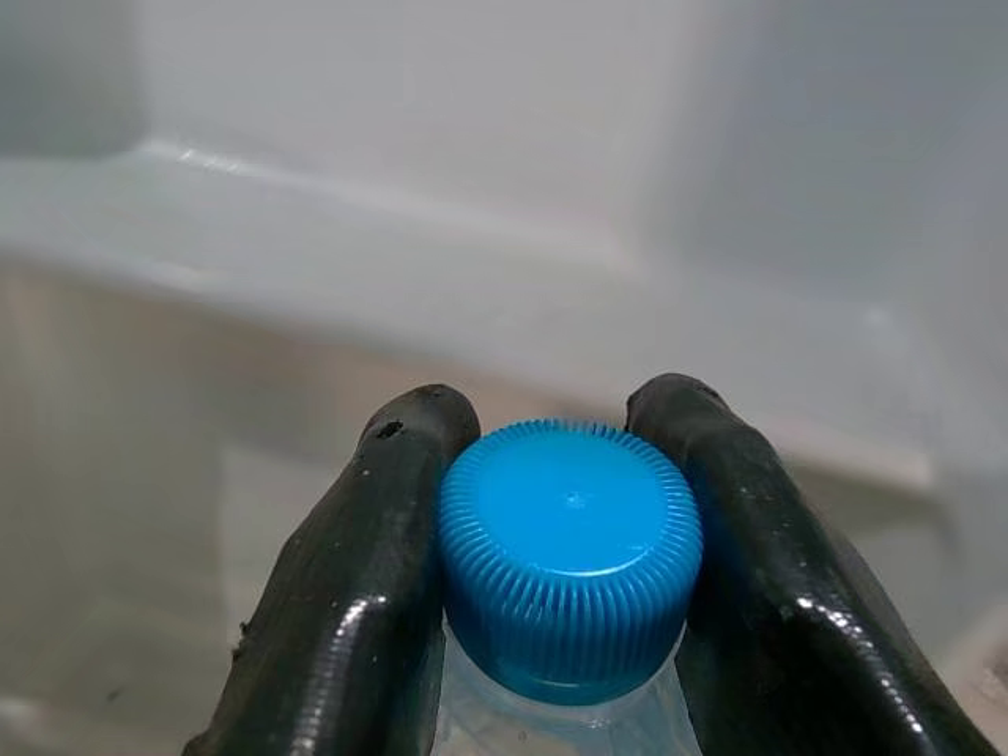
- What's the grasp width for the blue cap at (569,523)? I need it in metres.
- 0.027 m
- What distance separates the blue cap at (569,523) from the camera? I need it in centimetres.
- 6.8 cm
